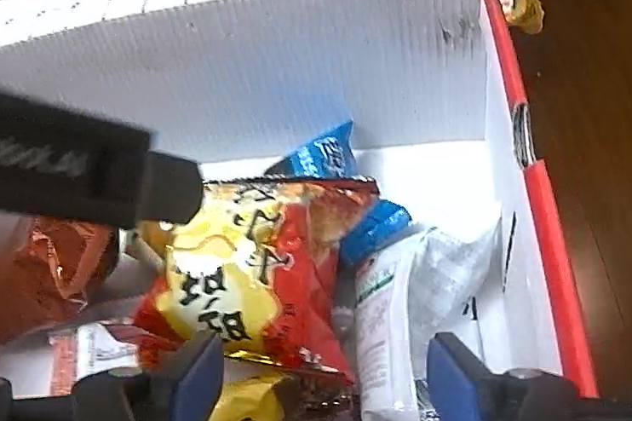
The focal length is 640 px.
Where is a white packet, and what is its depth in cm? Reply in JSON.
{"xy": [413, 285], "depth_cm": 24.1}
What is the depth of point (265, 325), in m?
0.216
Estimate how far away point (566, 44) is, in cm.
146.9
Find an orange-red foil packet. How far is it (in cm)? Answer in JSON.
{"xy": [252, 265], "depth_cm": 22.4}
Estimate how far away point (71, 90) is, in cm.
31.6
